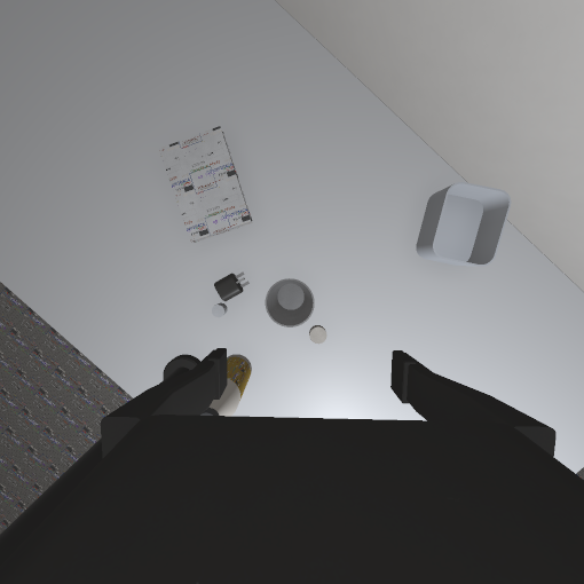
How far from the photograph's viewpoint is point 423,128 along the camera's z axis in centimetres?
61.0

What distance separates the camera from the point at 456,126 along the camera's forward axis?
1.773ft

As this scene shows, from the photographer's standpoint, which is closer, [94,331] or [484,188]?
[484,188]

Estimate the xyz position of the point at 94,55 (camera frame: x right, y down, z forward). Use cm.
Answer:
(-40.5, -48.5, 48.1)

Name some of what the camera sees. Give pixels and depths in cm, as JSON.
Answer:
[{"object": "book", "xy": [206, 184], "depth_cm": 48.9}, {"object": "bin", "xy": [464, 225], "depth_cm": 51.0}, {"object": "cap", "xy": [317, 334], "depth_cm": 53.2}, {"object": "cup", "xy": [290, 302], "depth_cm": 53.6}, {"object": "charger", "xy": [229, 286], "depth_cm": 50.5}, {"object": "bottle", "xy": [234, 388], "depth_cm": 43.4}]

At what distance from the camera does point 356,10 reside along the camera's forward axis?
0.48m

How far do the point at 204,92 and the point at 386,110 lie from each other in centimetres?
36.7

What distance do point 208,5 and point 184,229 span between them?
43.9 centimetres

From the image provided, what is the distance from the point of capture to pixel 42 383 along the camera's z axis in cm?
132.8

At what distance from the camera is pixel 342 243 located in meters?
0.52

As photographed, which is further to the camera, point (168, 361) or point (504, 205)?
point (168, 361)

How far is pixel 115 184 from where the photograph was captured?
1.688 ft

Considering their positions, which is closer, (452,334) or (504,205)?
(504,205)

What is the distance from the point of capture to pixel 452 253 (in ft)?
1.70

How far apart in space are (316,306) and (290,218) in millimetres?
194

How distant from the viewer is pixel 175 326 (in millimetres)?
552

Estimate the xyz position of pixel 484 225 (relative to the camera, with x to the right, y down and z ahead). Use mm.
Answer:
(373, -132, 494)

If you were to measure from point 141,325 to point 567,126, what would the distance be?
2.813ft
